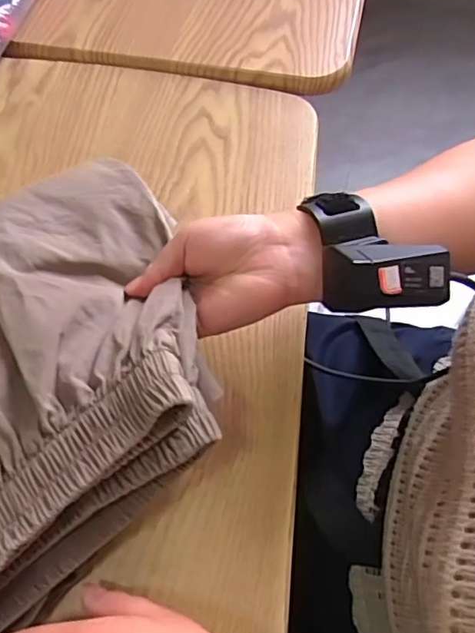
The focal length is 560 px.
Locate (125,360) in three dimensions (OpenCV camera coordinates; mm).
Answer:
(-60, 21, 298)

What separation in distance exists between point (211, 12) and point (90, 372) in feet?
1.37

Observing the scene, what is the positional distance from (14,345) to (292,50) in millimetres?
377

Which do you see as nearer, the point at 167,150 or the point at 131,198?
the point at 131,198

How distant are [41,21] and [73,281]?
34.8 cm

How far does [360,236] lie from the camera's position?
32.3cm

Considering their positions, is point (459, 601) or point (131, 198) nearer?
point (459, 601)

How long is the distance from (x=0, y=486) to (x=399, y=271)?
0.756 ft

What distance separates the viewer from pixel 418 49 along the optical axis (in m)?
1.70

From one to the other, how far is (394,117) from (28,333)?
4.519 feet

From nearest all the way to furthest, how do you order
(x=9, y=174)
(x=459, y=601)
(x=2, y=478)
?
1. (x=459, y=601)
2. (x=2, y=478)
3. (x=9, y=174)

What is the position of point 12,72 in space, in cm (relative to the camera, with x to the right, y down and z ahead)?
(-22.2, -24.2, 51.5)

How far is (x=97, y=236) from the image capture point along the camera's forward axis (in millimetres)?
358

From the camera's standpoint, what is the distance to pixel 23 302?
317 mm

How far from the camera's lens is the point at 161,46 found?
0.52 metres

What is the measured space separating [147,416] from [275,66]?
365mm

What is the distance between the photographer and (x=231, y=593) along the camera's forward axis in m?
0.33

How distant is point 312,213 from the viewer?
325 mm

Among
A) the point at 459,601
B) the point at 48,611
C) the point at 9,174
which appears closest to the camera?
the point at 459,601

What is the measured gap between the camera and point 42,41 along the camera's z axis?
52.3cm

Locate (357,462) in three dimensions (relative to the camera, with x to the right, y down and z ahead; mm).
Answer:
(95, 114, 485)

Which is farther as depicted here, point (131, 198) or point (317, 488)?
point (317, 488)

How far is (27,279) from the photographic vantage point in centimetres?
32.9
